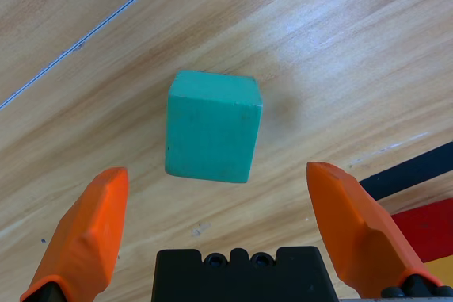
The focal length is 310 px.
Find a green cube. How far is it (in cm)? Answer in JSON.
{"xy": [214, 108], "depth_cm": 13.1}
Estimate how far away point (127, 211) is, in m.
0.216
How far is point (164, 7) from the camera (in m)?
0.149
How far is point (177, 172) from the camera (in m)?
0.147
